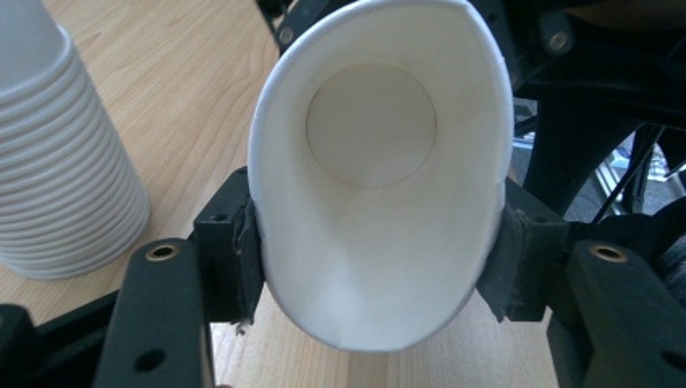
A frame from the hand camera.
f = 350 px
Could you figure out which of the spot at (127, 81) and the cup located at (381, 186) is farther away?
spot at (127, 81)
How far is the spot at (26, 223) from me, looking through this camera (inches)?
5.7
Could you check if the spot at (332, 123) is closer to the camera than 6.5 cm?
no
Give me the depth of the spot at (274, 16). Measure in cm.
12.9
